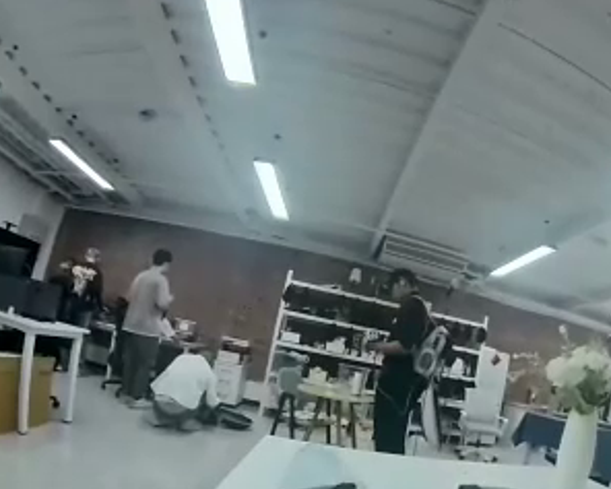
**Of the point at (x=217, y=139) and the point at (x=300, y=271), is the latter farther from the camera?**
Yes

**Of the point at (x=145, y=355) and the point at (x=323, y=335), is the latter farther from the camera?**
Yes

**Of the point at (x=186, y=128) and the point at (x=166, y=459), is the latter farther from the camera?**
No

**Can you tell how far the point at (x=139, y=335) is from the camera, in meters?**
3.35 metres

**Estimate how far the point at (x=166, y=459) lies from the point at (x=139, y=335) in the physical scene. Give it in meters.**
1.64 metres

